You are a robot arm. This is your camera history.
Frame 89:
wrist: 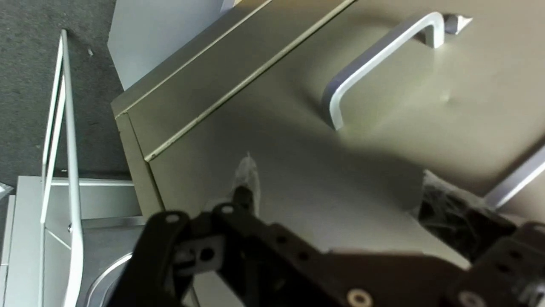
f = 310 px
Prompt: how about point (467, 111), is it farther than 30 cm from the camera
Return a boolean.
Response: false

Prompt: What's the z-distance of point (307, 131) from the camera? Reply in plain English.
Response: About 21.7 cm from the camera.

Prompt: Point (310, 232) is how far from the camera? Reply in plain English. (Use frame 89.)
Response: It's 17.7 cm away.

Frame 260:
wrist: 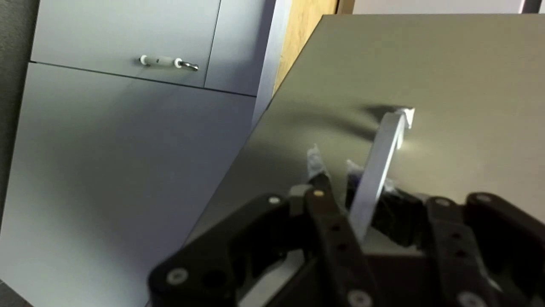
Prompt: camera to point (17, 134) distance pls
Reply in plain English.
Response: It's roughly 82.2 cm from the lens.

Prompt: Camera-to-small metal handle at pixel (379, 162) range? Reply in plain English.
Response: About 14.8 cm from the camera.

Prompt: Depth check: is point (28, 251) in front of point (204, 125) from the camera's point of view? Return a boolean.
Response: false

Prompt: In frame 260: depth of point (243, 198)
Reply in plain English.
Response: It's about 20.7 cm away.

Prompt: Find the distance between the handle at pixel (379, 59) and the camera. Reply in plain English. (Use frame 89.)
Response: Looks like 18.6 cm.

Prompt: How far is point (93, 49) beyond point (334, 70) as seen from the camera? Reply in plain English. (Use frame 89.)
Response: Just about 81.4 cm.

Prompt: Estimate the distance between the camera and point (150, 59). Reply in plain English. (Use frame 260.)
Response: The camera is 60.4 cm from point (150, 59).

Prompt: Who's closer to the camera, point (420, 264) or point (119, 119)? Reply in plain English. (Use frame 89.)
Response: Point (420, 264) is closest.

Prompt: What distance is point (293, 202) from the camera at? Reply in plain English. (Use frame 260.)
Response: The depth is 12.9 cm.

